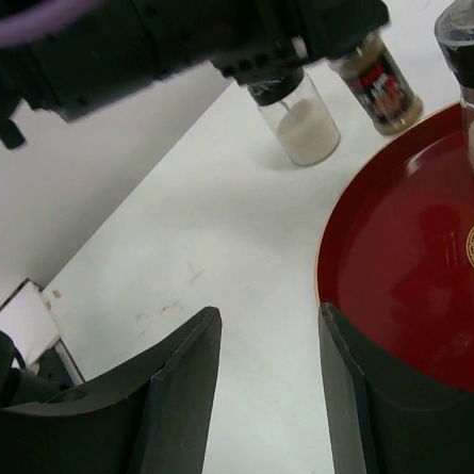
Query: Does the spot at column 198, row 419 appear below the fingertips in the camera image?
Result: yes
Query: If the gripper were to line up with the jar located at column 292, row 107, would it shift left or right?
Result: right
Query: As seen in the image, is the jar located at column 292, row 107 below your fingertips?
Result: no
